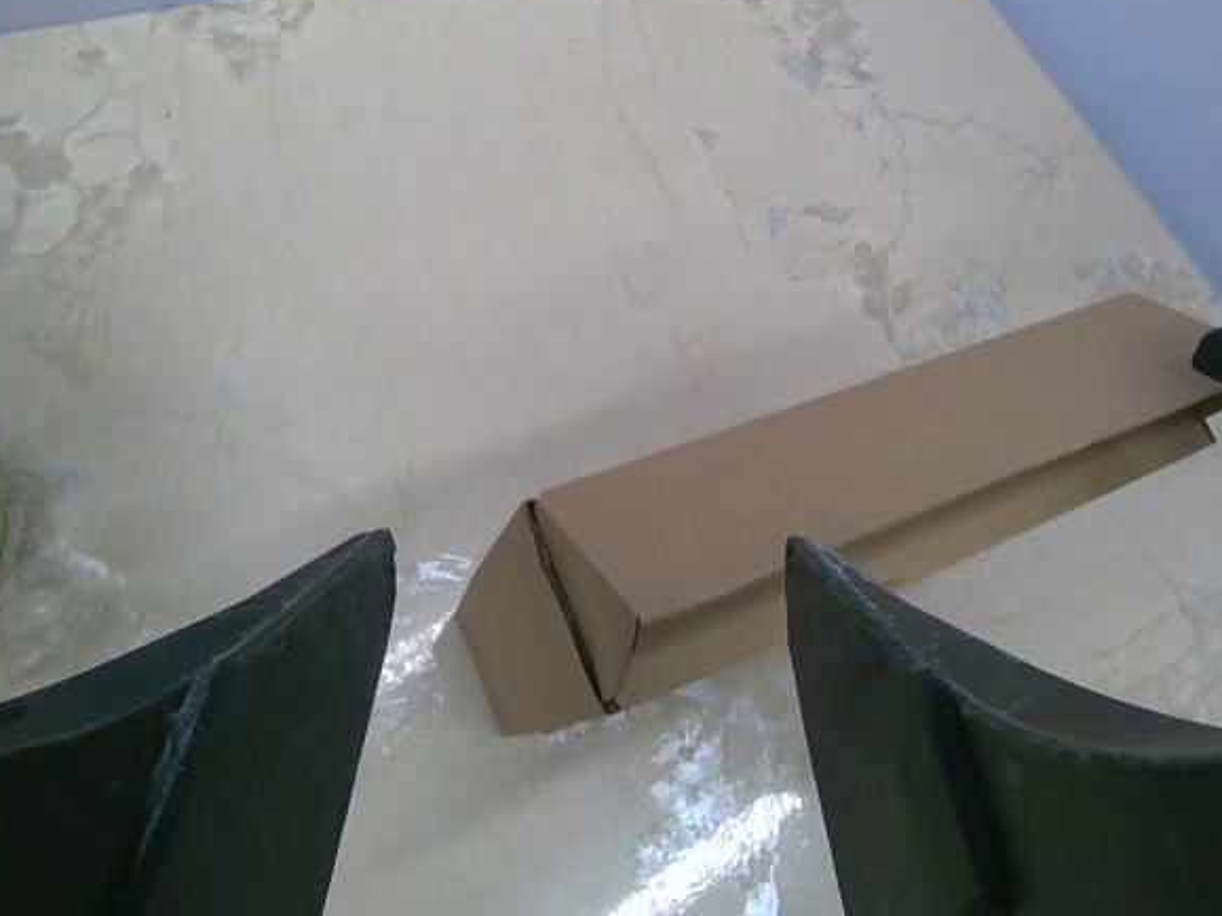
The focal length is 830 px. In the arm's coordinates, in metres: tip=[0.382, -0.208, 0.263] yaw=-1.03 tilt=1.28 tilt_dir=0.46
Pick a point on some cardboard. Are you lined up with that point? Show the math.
Cardboard: at (629, 583)
Where the gripper would land, going straight down: (463, 692)
Error right in the image ≈ 0.023 m
Error up in the image ≈ 0.007 m
Image right, in the arm's axes = (cos(yaw), sin(yaw)) = (cos(-1.03), sin(-1.03)) = (0.515, -0.857)
Image up, in the arm's axes = (-sin(yaw), cos(yaw)) = (0.857, 0.515)
Move = error right · image right + error up · image up = 0.023 · (0.515, -0.857) + 0.007 · (0.857, 0.515) = (0.018, -0.016) m
Goal = tip + move = (0.382, -0.208) + (0.018, -0.016) = (0.400, -0.224) m
Distance to move = √(0.018² + (-0.016)²) = 0.024 m
Lined up (within 0.02 m)? 0.024 ≥ 0.02, so no
